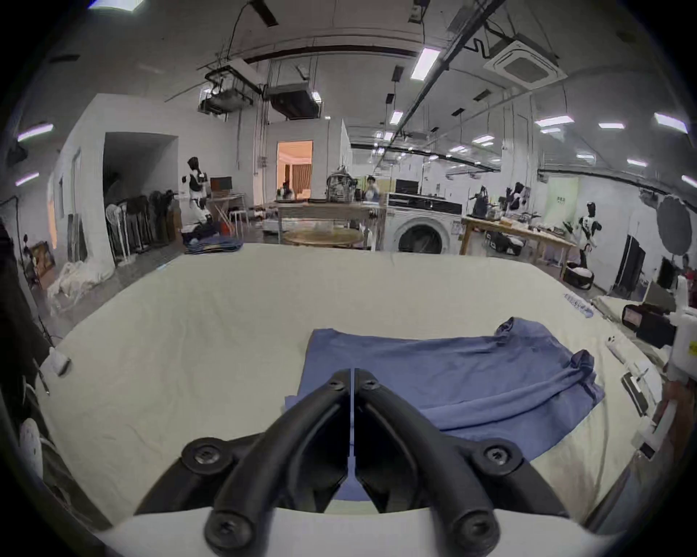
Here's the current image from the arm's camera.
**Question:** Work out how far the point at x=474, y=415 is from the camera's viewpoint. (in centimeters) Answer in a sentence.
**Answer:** The z-distance from the camera to the point at x=474, y=415 is 24.7 centimeters.

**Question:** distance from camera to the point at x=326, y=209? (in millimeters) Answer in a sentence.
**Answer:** In camera coordinates, the point at x=326, y=209 has a depth of 1497 millimeters.

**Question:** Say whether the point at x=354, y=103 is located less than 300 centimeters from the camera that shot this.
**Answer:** No.

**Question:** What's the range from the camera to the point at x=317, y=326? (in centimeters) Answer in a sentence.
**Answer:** The depth of the point at x=317, y=326 is 44.7 centimeters.

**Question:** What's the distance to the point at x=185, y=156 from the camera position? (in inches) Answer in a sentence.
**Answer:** Along the camera's viewing axis, the point at x=185, y=156 is 125.6 inches out.

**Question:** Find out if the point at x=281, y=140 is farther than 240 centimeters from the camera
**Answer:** Yes.

